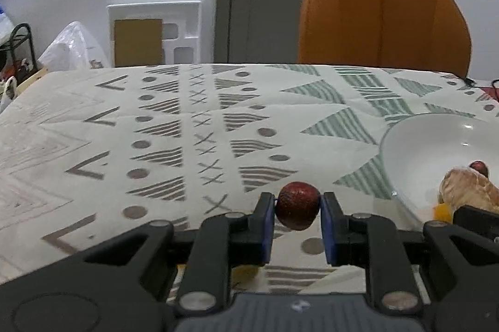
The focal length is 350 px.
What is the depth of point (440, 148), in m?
0.332
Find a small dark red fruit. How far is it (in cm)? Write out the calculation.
Location: (296, 209)
Endpoints: (291, 229), (303, 182)
Span in the image = sqrt((303 - 291)^2 + (229 - 182)^2) = 49 px
True span ≈ 2.2 cm
Depth = focal length * true span / span in the image = 350 * 2.2 / 49 = 15.7 cm
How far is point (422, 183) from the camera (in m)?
0.297
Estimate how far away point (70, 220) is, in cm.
20.7
